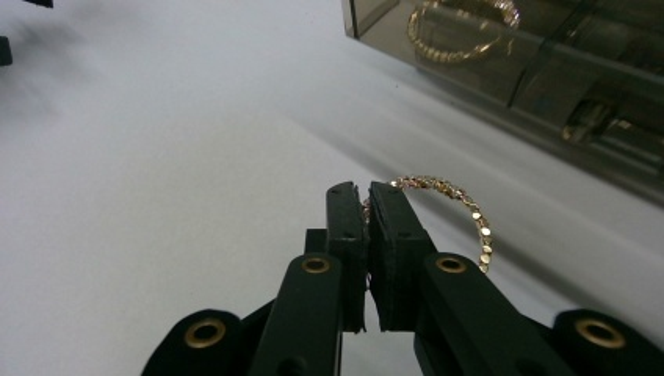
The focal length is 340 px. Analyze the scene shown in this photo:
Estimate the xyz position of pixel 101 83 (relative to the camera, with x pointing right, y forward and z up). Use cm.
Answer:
(-18.6, 27.3, 8.5)

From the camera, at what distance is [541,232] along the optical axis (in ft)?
0.543

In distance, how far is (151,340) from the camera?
0.163 meters

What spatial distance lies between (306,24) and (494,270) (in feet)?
0.755

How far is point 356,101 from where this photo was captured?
226 millimetres

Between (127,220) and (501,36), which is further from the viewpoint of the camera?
(127,220)

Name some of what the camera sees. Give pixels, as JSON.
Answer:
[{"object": "gold bracelet", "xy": [461, 209]}]

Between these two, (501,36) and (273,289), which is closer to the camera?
(501,36)

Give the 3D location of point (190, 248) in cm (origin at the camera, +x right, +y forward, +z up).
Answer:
(-7.7, 18.6, -3.3)

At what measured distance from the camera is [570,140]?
10.0cm

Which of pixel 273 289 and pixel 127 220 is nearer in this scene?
pixel 273 289

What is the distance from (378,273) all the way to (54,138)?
10.83 inches

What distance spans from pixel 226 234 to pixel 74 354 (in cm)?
9.1

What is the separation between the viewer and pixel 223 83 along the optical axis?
9.94 inches

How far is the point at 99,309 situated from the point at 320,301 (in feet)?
0.555

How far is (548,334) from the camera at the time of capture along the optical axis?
0.196 ft

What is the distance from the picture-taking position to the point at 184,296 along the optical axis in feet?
0.564

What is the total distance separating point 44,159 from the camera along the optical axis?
0.779ft
